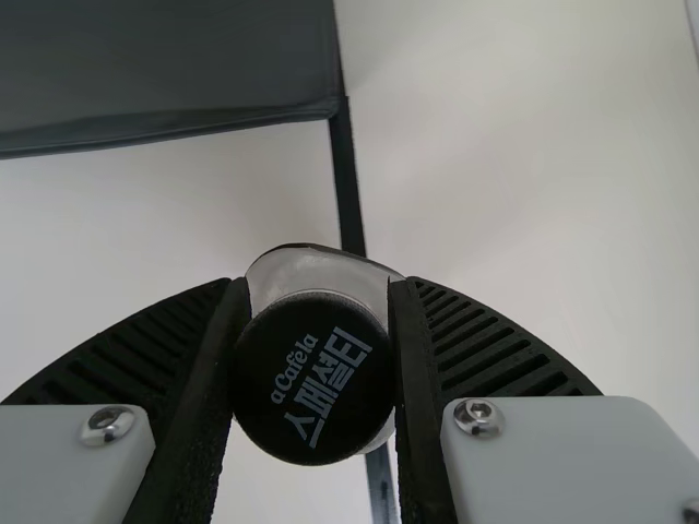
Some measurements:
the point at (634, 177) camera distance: 35cm
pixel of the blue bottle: No blue bottle in view
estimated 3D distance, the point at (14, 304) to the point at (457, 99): 38cm
